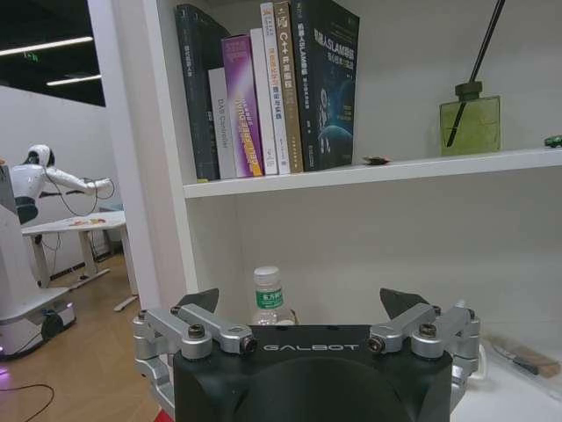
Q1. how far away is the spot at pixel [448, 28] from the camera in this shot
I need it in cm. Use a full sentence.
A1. From where the picture was taken, the spot at pixel [448, 28] is about 59.3 centimetres away.

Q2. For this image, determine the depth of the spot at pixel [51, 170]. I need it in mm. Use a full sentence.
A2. Relative to the camera, the spot at pixel [51, 170] sits at a depth of 2587 millimetres.

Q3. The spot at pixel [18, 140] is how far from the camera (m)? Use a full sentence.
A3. The spot at pixel [18, 140] has a depth from the camera of 3.579 metres.

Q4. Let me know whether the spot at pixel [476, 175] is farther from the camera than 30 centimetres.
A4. Yes

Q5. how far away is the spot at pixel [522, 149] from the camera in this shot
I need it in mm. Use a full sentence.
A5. From the lens, the spot at pixel [522, 149] is about 609 millimetres away.

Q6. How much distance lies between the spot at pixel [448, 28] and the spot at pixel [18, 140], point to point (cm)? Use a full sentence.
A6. The segment joining the spot at pixel [448, 28] and the spot at pixel [18, 140] has a length of 428.0 centimetres.

